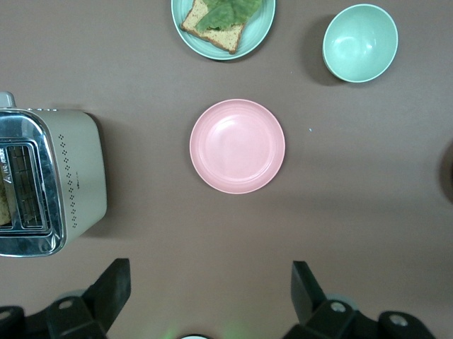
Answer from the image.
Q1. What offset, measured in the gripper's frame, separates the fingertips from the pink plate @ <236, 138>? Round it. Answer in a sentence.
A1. Seen from the gripper's frame, the fingertips reach the pink plate @ <236, 138> by moving 1 inch right, 4 inches up and 17 inches forward.

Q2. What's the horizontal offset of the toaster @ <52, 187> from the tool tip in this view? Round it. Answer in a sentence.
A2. The left-right offset of the toaster @ <52, 187> with respect to the end effector is 11 inches left.

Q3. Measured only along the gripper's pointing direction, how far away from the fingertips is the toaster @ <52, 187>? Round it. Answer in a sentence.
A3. The along-axis distance from the fingertips to the toaster @ <52, 187> works out to 11 inches.

